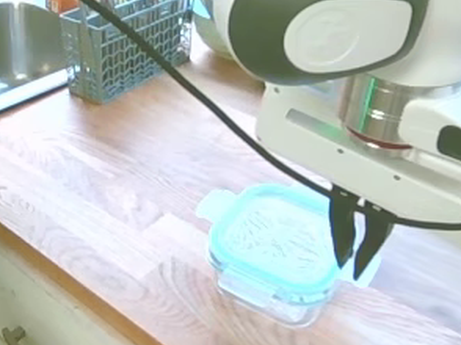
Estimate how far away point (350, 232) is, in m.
0.506
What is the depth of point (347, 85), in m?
0.405
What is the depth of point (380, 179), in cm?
45.1
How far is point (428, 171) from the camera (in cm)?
42.2
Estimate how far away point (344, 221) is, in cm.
50.5
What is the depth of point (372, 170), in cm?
45.2
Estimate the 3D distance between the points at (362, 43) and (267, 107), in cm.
17.3
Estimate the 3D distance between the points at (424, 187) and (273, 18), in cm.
19.6
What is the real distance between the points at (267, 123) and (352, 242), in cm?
12.7
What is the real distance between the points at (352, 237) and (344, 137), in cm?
10.5
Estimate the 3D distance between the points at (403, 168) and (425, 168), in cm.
1.5
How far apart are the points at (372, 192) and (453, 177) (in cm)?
6.4
